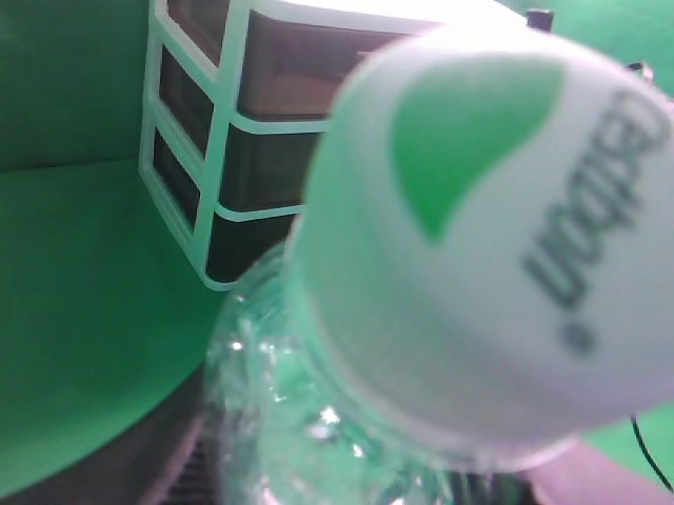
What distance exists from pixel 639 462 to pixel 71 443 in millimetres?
523

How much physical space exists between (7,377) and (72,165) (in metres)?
0.293

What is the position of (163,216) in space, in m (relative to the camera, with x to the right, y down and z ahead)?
(-0.199, -0.022, 0.597)

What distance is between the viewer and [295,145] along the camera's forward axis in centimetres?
46.7

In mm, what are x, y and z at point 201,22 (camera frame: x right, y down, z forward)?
(-121, -191, 467)

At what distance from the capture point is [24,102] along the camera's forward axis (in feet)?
1.788

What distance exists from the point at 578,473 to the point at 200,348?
441 mm

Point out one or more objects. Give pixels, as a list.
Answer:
- water bottle (317, 422)
- smooth white label (495, 242)

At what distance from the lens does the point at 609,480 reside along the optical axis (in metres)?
0.067

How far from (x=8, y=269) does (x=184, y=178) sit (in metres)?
0.181

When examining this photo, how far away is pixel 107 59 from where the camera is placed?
563 mm

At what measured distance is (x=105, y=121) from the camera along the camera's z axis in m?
0.604

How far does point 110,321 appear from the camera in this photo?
470 mm

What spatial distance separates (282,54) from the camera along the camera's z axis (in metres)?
0.408

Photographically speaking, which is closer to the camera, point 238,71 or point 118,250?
point 238,71

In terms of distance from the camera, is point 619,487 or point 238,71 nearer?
point 619,487

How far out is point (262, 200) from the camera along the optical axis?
49.1 centimetres

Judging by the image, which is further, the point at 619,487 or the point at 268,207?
the point at 268,207
